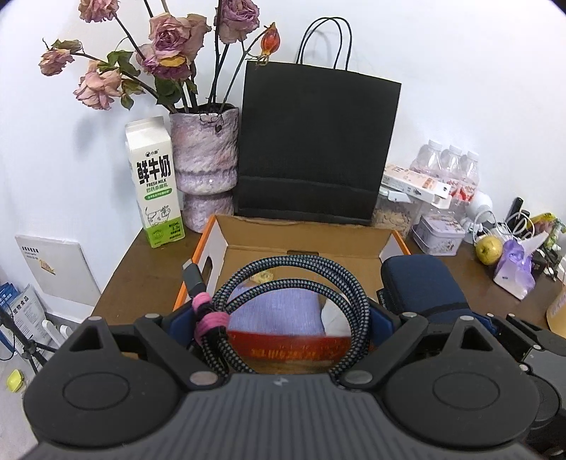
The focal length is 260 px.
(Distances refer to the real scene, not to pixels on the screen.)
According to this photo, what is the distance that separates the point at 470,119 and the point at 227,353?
2.220ft

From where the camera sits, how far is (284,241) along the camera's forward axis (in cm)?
47.5

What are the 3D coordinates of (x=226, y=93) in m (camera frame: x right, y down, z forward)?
(-0.104, -0.270, 0.443)

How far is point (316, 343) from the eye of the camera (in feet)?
0.895

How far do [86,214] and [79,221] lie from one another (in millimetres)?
46

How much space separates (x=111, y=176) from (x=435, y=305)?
0.699 meters

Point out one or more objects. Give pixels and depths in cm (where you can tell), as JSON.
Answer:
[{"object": "coiled braided cable", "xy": [283, 279]}, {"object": "cardboard box", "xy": [304, 237], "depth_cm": 47.0}]

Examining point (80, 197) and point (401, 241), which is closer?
point (401, 241)

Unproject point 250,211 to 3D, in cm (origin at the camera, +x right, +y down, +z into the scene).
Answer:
(-5.9, -4.6, 49.1)

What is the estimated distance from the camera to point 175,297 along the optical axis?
14.90 inches

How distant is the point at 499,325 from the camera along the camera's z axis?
150 mm

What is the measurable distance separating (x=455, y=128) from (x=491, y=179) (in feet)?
0.682

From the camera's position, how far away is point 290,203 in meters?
0.481

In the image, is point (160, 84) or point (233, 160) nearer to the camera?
point (160, 84)

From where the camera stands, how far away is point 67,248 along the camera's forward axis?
2.235 feet

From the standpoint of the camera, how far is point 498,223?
58.2 centimetres

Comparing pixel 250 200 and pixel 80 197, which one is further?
pixel 80 197

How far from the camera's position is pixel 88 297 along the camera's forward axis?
32.57 inches
